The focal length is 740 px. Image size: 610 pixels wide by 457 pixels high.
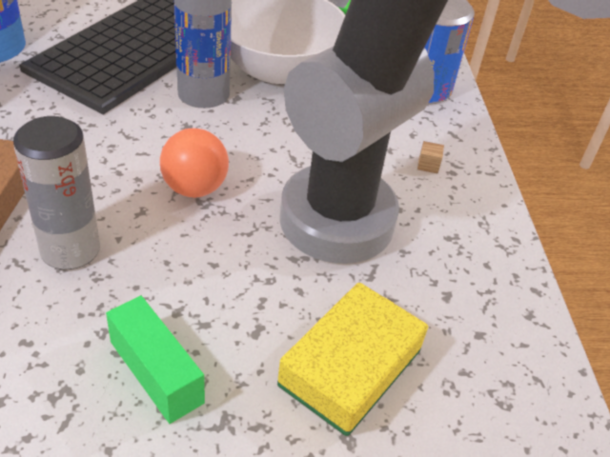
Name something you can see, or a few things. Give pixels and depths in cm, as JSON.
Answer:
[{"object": "keyboard", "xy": [111, 56], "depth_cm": 85.8}, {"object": "ball", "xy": [193, 162], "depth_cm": 68.0}, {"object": "bowl", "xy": [280, 34], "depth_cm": 92.9}, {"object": "can", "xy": [58, 190], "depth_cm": 57.7}]

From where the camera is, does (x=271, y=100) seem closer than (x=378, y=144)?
No

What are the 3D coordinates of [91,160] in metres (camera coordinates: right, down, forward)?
(-0.220, -0.070, 0.752)

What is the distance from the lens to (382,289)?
0.664 metres

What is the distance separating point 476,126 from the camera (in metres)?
0.853

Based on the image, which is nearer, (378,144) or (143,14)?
(378,144)

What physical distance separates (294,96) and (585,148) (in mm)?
1747

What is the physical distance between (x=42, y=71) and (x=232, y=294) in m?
0.381

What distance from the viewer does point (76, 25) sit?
0.931 metres

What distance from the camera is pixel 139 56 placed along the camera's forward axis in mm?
863

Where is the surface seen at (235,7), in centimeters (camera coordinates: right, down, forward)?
(-8.4, -26.9, 89.4)

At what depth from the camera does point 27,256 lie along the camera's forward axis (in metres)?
0.653

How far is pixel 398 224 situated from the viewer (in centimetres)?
72.6

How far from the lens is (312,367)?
55.6 centimetres

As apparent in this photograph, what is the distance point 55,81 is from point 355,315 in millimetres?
456

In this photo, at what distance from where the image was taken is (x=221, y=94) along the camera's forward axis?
830 millimetres

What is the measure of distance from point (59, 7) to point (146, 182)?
0.368 metres
